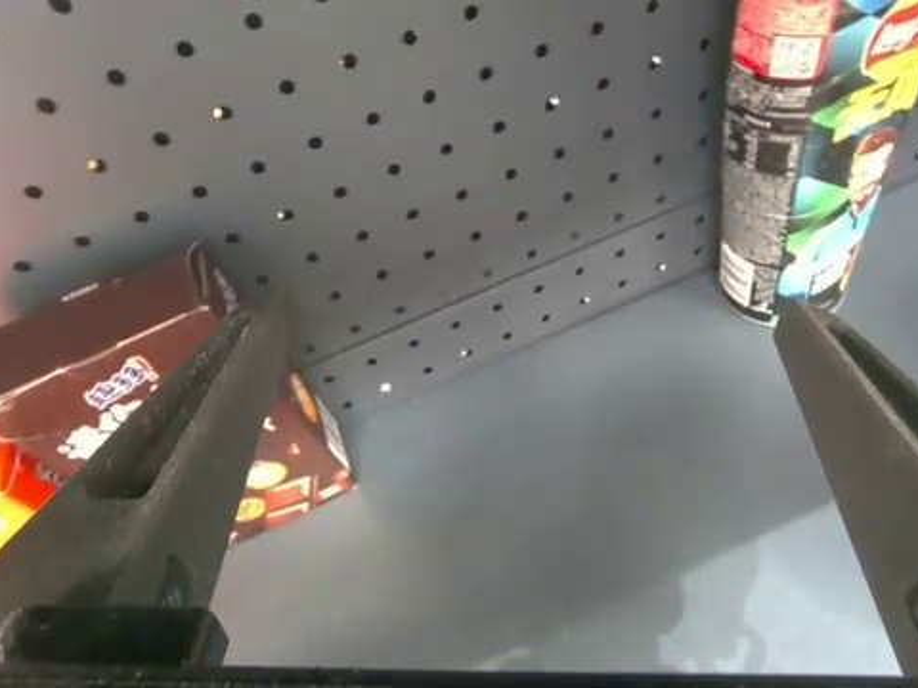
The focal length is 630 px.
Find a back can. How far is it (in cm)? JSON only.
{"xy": [811, 155], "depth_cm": 26.1}
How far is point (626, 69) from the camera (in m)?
0.28
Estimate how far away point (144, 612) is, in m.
0.07
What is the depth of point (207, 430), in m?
0.09
